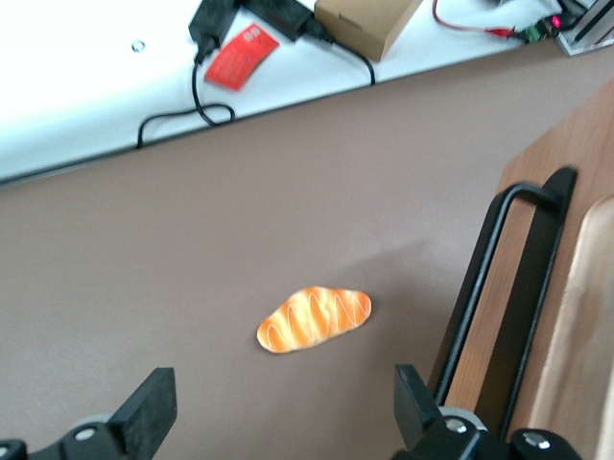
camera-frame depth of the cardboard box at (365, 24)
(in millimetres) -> 496mm
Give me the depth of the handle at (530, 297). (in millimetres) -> 194mm
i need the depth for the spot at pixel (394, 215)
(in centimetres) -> 48.1cm
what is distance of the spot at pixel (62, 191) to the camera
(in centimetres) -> 47.0cm
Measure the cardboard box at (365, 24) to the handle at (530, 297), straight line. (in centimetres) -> 43.9cm
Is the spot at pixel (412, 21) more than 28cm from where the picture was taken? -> yes
